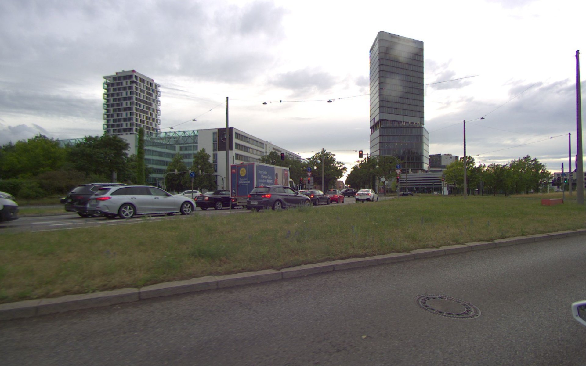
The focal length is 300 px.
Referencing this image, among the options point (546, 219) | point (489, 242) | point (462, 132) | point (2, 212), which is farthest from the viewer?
point (462, 132)

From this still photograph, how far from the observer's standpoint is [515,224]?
9.84 m

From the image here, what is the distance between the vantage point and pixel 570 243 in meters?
7.67

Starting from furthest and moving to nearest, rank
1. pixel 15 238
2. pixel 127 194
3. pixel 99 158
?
pixel 99 158 > pixel 127 194 > pixel 15 238

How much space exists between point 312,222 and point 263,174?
11.9 meters

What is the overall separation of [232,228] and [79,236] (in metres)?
3.13

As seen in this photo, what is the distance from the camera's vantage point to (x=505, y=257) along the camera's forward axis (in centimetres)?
613

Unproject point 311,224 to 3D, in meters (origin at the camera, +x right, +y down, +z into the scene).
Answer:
(0.46, 1.03, 8.29)

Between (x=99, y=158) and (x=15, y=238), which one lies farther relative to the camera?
(x=99, y=158)

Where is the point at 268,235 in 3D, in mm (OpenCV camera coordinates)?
(-605, 1101, 6889)

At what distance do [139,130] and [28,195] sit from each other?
58.7ft

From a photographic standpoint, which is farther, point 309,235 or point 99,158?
point 99,158

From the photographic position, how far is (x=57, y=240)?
18.9 ft

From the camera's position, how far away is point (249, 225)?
7937 mm

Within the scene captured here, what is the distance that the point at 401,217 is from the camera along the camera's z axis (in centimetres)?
1021

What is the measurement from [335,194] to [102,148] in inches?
1848

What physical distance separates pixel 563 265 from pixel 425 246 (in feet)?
7.77

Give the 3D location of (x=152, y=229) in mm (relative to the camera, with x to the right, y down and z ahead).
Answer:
(-3357, 1001, 7067)

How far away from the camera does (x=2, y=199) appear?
988 centimetres

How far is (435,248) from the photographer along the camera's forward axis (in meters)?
6.58

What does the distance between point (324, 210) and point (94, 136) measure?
62464 millimetres

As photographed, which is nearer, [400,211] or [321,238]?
[321,238]

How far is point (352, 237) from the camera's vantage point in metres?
6.86
